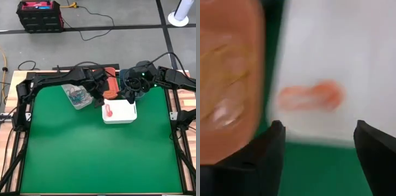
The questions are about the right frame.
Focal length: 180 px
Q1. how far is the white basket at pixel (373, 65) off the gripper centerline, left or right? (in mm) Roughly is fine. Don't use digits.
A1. right by eighty-nine millimetres

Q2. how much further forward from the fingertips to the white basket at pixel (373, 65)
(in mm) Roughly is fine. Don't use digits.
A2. one hundred fifty-five millimetres

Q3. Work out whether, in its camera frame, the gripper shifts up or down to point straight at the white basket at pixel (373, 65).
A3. up

